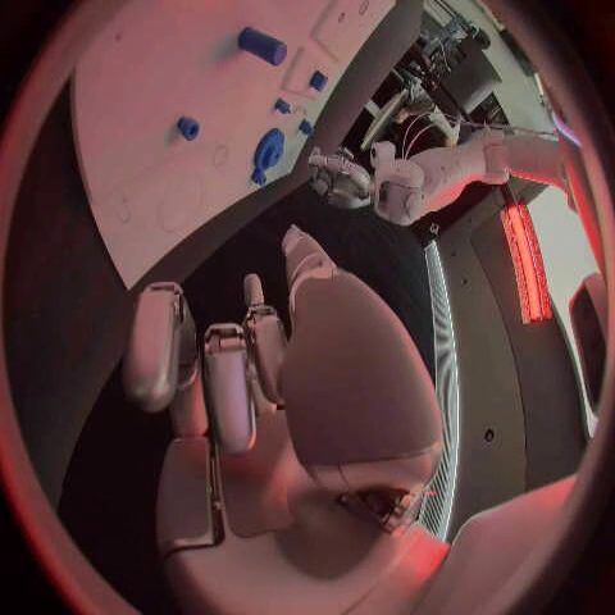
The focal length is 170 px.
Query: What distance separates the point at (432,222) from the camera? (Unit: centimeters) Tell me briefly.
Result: The range from the camera to the point at (432,222) is 199.9 cm.
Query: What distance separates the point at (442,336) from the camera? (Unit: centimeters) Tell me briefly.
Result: The range from the camera to the point at (442,336) is 128.3 cm.
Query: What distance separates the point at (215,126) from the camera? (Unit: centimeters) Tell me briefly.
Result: The range from the camera to the point at (215,126) is 12.2 cm.
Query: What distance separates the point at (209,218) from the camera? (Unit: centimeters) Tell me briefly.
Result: The range from the camera to the point at (209,218) is 22.6 cm.
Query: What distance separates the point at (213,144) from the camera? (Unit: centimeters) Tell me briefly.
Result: The range from the camera to the point at (213,144) is 13.7 cm.
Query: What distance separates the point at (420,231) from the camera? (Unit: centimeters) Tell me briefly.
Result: The range from the camera to the point at (420,231) is 210.5 cm.
